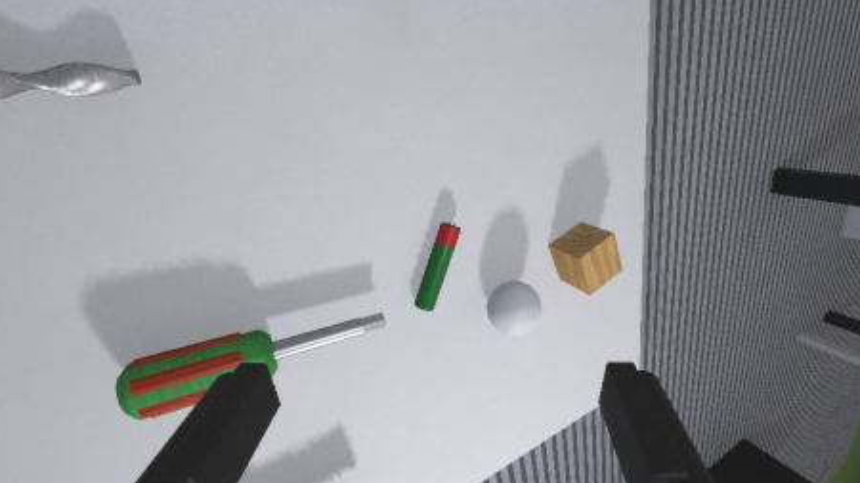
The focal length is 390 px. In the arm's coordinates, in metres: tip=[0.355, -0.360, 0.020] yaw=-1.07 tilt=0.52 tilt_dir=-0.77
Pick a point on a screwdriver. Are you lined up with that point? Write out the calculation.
Screwdriver: at (209, 359)
Spot straight below the gripper: (357, 267)
Error right in the image ≈ -0.060 m
Error up in the image ≈ -0.018 m
Image right, in the arm's axes = (cos(yaw), sin(yaw)) = (cos(-1.07), sin(-1.07)) = (0.480, -0.877)
Image up, in the arm's axes = (-sin(yaw), cos(yaw)) = (0.877, 0.480)
Move = error right × image right + error up × image up = -0.060 × (0.480, -0.877) + (-0.018) × (0.877, 0.480) = (-0.045, 0.044) m
Target = tip + move = (0.355, -0.360) + (-0.045, 0.044) = (0.310, -0.316) m
Length of the move = √((-0.045)² + 0.044²) = 0.063 m
Lined up (within 0.02 m)? 0.063 ≥ 0.02, so no
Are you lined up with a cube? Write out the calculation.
Cube: at (585, 256)
Spot straight below the gripper: (357, 267)
Error right in the image ≈ 0.115 m
Error up in the image ≈ -0.006 m, after correcting for the viewing angle (in raw pixels, the point is above the landing spot)
Image right, in the arm's axes = (cos(yaw), sin(yaw)) = (cos(-1.07), sin(-1.07)) = (0.480, -0.877)
Image up, in the arm's axes = (-sin(yaw), cos(yaw)) = (0.877, 0.480)
Move = error right × image right + error up × image up = 0.115 × (0.480, -0.877) + (-0.006) × (0.877, 0.480) = (0.050, -0.104) m
Target = tip + move = (0.355, -0.360) + (0.050, -0.104) = (0.405, -0.464) m
Length of the move = √(0.050² + (-0.104)²) = 0.115 m
Lined up (within 0.02 m)? 0.115 ≥ 0.02, so no
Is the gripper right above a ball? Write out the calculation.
Ball: at (515, 308)
Spot straight below the gripper: (357, 267)
Error right in the image ≈ 0.071 m
Error up in the image ≈ -0.026 m
Image right, in the arm's axes = (cos(yaw), sin(yaw)) = (cos(-1.07), sin(-1.07)) = (0.480, -0.877)
Image up, in the arm's axes = (-sin(yaw), cos(yaw)) = (0.877, 0.480)
Move = error right × image right + error up × image up = 0.071 × (0.480, -0.877) + (-0.026) × (0.877, 0.480) = (0.011, -0.075) m
Target = tip + move = (0.355, -0.360) + (0.011, -0.075) = (0.366, -0.435) m
Length of the move = √(0.011² + (-0.075)²) = 0.076 m
Lined up (within 0.02 m)? 0.076 ≥ 0.02, so no
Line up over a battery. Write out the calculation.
Battery: at (436, 266)
Spot straight below the gripper: (357, 267)
Error right in the image ≈ 0.035 m
Error up in the image ≈ -0.002 m
Image right, in the arm's axes = (cos(yaw), sin(yaw)) = (cos(-1.07), sin(-1.07)) = (0.480, -0.877)
Image up, in the arm's axes = (-sin(yaw), cos(yaw)) = (0.877, 0.480)
Move = error right × image right + error up × image up = 0.035 × (0.480, -0.877) + (-0.002) × (0.877, 0.480) = (0.015, -0.032) m
Target = tip + move = (0.355, -0.360) + (0.015, -0.032) = (0.370, -0.392) m
Length of the move = √(0.015² + (-0.032)²) = 0.035 m
Lined up already (within 0.02 m)? 0.035 ≥ 0.02, so no
